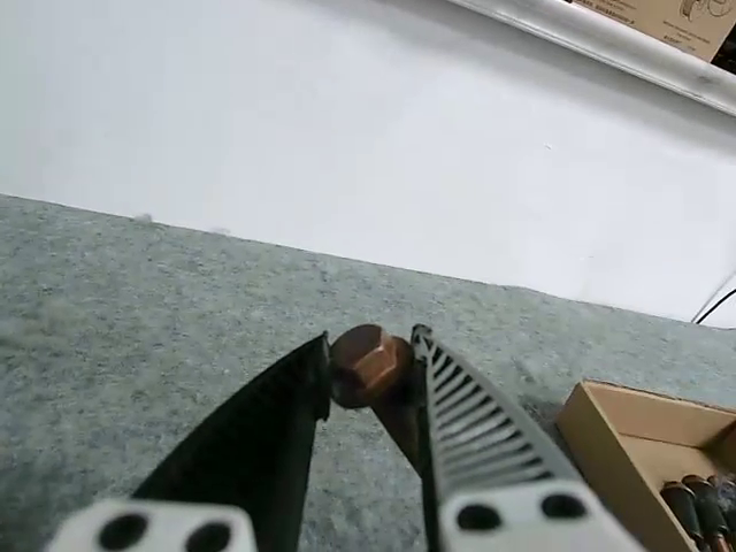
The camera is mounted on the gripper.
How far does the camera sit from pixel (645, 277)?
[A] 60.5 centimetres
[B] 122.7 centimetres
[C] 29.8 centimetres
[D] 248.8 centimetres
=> [A]
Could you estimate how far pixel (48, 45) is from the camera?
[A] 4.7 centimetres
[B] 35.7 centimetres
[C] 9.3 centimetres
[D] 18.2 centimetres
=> [B]
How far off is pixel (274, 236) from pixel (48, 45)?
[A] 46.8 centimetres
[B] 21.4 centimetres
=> [B]
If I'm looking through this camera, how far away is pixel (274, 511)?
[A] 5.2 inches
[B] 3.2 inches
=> [B]
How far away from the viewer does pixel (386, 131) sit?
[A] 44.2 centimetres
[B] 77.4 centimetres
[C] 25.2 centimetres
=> [A]
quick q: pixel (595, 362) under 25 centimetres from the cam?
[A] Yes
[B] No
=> [B]
